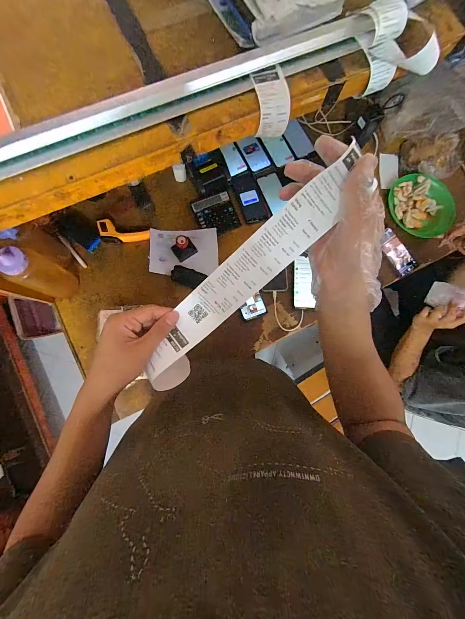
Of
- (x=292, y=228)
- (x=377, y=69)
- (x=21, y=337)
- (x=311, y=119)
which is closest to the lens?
(x=292, y=228)

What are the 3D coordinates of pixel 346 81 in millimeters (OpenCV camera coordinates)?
(206, -411, 466)

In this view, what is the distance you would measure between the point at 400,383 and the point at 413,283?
1.507 feet

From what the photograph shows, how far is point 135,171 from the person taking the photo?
0.426 metres

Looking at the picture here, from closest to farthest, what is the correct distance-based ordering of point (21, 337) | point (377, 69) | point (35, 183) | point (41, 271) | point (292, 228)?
point (292, 228)
point (35, 183)
point (377, 69)
point (41, 271)
point (21, 337)

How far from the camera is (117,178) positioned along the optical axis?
425 mm

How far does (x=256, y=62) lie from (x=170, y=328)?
1.522 feet

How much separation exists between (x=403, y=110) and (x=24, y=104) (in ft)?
3.438

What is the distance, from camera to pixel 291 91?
1.473 feet

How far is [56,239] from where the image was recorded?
0.761m

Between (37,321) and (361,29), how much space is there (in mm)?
1903

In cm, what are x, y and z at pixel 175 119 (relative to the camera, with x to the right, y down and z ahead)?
(-9.3, -30.9, 41.9)

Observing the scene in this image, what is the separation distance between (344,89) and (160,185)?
22.08 inches

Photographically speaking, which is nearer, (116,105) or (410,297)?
(116,105)

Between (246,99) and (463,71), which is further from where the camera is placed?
(463,71)

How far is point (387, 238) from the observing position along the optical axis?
833mm

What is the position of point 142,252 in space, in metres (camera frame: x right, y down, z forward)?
(-0.271, -0.173, 0.781)

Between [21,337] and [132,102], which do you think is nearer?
[132,102]

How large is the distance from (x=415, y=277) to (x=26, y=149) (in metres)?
1.227

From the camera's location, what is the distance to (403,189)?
83.7 centimetres

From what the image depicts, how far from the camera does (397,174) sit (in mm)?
876

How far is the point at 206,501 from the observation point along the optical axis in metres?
0.390

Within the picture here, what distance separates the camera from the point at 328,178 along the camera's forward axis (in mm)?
279
